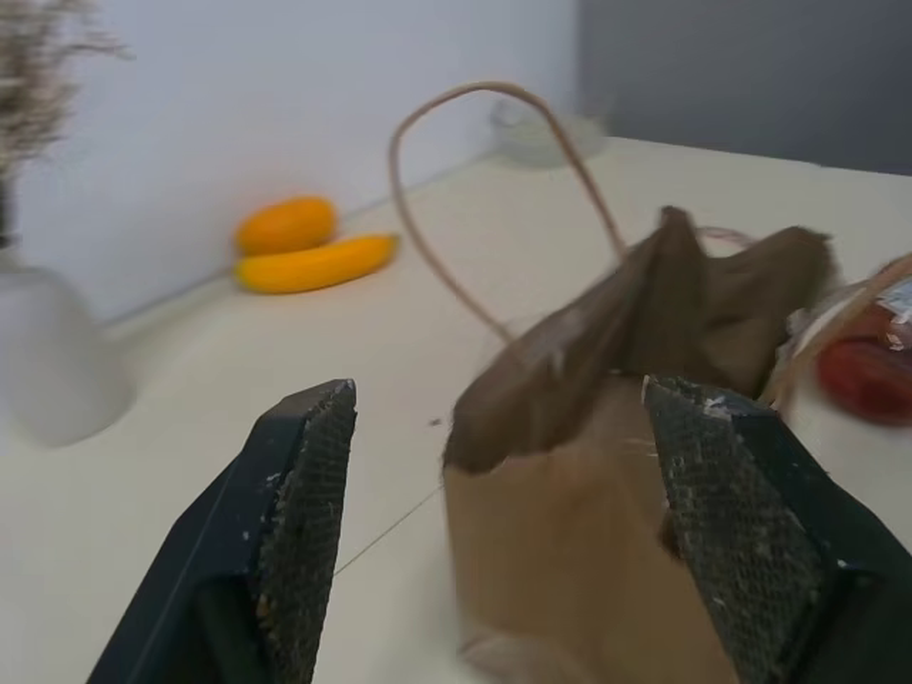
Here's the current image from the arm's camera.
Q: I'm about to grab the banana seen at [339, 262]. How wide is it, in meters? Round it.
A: 0.04 m.
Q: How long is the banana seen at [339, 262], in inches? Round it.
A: 7 in.
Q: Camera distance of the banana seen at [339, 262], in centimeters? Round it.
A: 57 cm.
